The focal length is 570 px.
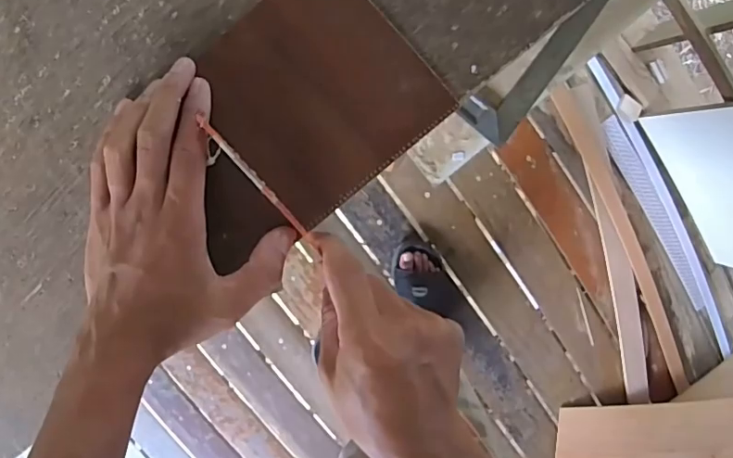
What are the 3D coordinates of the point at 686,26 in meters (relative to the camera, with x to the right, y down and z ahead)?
(0.521, -0.314, 0.765)

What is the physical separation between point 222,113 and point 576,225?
3.229 ft

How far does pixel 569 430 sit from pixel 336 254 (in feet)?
3.658

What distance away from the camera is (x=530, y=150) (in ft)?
3.665

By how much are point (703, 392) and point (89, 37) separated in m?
1.411

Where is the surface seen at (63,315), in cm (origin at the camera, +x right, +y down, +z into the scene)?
(-19.6, 5.8, 33.2)

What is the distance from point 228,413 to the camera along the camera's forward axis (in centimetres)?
120.9

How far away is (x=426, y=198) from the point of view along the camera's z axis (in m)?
1.132

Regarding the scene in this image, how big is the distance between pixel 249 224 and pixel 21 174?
0.157 meters

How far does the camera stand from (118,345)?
280 millimetres

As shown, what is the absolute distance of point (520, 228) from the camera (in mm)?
1148

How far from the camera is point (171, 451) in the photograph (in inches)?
48.79

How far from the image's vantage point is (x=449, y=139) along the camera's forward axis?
544 mm

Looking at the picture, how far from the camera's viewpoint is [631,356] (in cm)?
117.1

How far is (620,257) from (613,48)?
1.412ft

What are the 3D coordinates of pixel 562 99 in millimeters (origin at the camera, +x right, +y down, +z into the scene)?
(407, -262, 1106)

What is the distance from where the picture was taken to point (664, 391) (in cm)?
118.1
